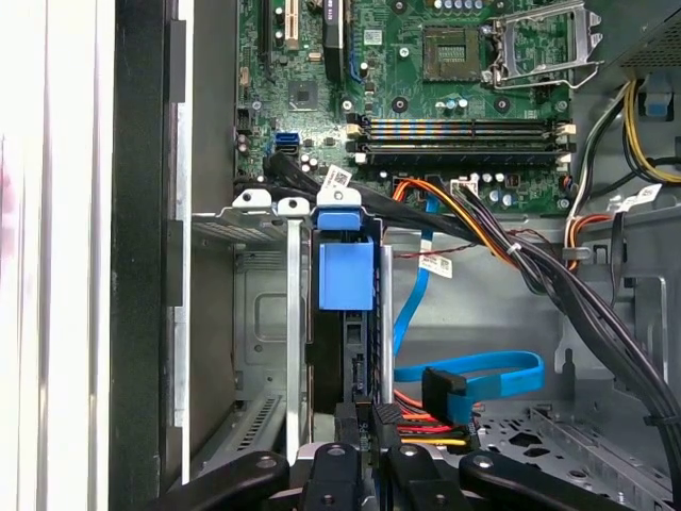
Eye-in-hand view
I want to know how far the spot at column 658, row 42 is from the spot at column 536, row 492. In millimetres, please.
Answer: 281 mm
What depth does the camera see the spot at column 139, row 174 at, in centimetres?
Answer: 15.2 cm
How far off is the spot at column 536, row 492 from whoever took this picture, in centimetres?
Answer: 9.6 cm
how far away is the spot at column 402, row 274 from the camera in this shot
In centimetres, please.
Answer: 32.4 cm
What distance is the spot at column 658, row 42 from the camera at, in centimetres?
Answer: 25.0 cm
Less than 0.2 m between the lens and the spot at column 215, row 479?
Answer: yes
